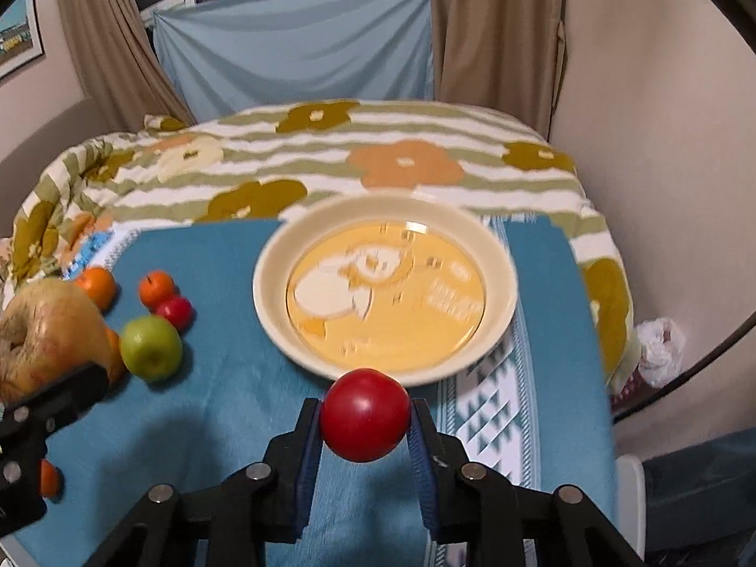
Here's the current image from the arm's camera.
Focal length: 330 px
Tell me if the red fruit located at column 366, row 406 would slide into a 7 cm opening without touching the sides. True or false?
True
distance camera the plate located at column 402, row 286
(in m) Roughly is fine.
0.26 m
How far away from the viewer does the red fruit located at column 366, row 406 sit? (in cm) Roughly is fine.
10 cm
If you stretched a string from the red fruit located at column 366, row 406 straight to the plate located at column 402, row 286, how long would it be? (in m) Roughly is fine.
0.18 m
